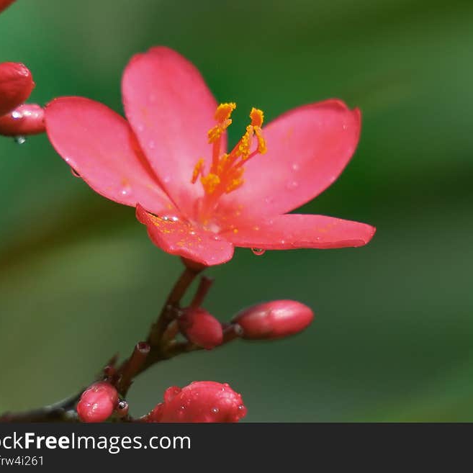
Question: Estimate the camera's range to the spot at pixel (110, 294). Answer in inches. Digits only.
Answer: 5.3

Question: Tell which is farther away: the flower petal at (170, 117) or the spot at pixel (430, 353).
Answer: spot at pixel (430, 353)

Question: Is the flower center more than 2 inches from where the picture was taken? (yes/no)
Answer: yes

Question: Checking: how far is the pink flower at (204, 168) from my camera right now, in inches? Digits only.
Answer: 4.0

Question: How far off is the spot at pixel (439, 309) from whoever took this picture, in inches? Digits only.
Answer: 5.3

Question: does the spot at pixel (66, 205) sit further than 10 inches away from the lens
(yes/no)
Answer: no

